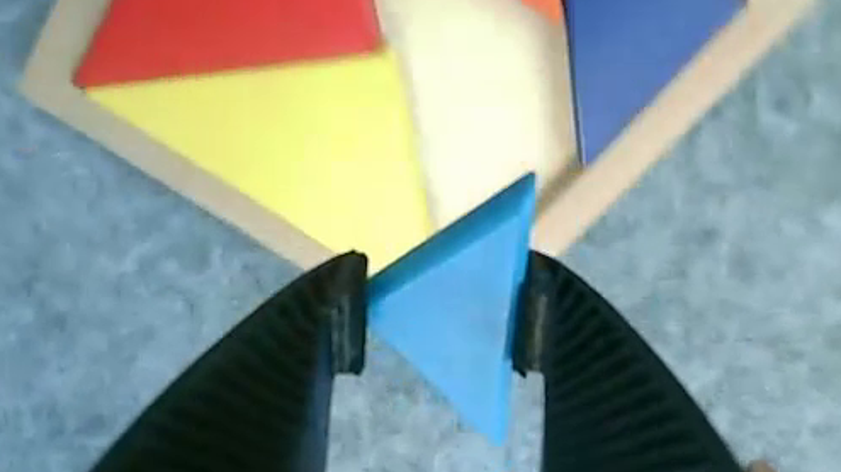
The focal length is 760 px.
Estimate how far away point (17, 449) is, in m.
0.231
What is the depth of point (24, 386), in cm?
22.4
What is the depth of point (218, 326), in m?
0.207
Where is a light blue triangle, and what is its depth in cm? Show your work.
Location: (442, 304)
Opposite edges: (370, 292), (513, 309)
Apparent span = √((513 − 370)² + (309 − 292)²) = 144 px
Real span ≈ 2.2 cm
Distance from the camera = focal length × real span ÷ apparent span = 760 × 2.2 ÷ 144 = 11.6 cm
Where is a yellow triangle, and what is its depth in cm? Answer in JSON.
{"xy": [313, 138], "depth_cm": 17.0}
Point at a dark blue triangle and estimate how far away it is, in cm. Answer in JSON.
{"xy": [646, 2], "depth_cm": 15.1}
